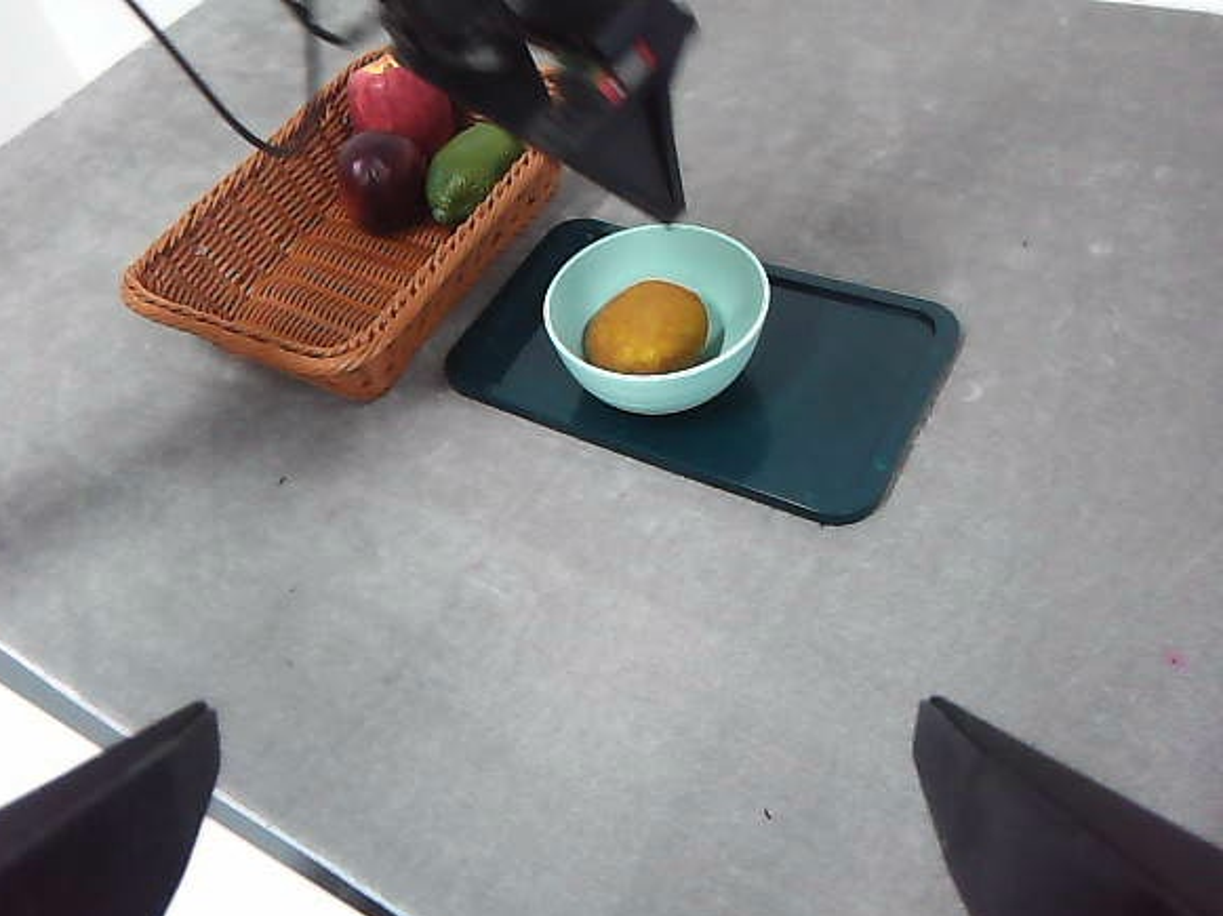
Query: What's the camera's distance to the wicker basket seen at (297, 274)? (in centimeters)
Result: 64.2 centimeters
Query: Width across the orange-brown fruit seen at (647, 327), please. (in centimeters)
Result: 6.7 centimeters
Query: distance the dark flat plate seen at (845, 401) and the teal-green bowl seen at (687, 253)
(in centimeters)
Result: 12.3 centimeters
